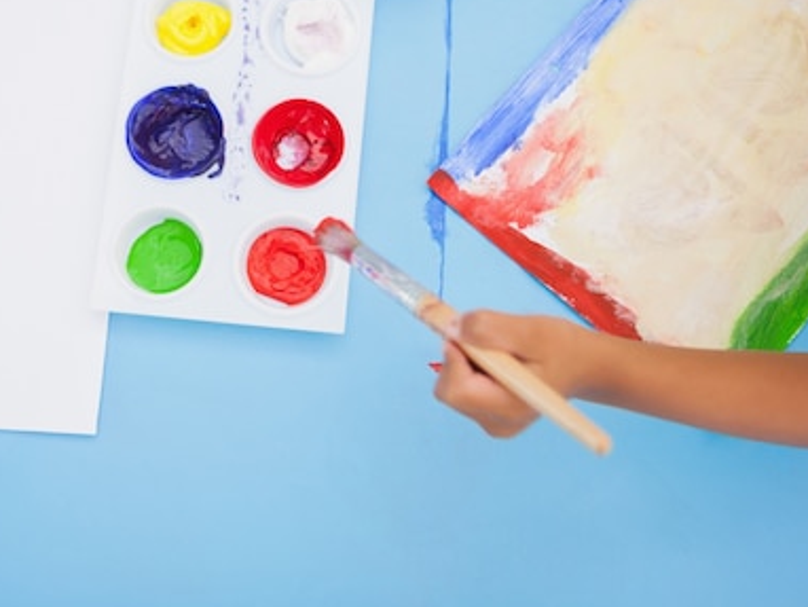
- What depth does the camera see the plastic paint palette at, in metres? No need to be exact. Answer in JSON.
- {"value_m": 0.72}
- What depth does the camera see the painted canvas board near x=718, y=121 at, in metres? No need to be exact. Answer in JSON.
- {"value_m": 0.72}
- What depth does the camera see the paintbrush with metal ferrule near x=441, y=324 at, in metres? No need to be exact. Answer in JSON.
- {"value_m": 0.59}
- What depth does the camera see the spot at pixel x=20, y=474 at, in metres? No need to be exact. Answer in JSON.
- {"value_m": 0.70}
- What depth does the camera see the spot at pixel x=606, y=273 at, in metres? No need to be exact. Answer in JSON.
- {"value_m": 0.70}
